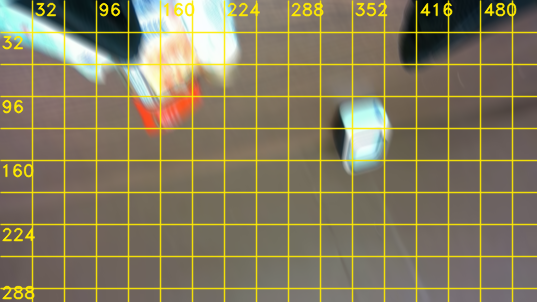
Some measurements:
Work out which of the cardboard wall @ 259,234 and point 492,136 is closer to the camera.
In the depth comparison of the cardboard wall @ 259,234 and point 492,136, the closer one is the cardboard wall @ 259,234.
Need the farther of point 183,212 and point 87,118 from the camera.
When point 183,212 and point 87,118 are compared by camera distance, the farther is point 183,212.
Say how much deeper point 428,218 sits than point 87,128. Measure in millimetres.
The distance from the camera to point 428,218 minus the distance to point 87,128 comes out to 236 mm.
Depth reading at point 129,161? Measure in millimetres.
Point 129,161 appears at a camera distance of 496 mm.
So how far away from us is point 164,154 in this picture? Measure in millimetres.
The z-distance from the camera to point 164,154 is 505 mm.
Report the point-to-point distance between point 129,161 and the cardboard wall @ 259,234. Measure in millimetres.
The direct distance between point 129,161 and the cardboard wall @ 259,234 works out to 296 mm.
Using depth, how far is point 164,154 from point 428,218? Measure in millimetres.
Measured in 3D, the distance from point 164,154 to point 428,218 is 592 mm.
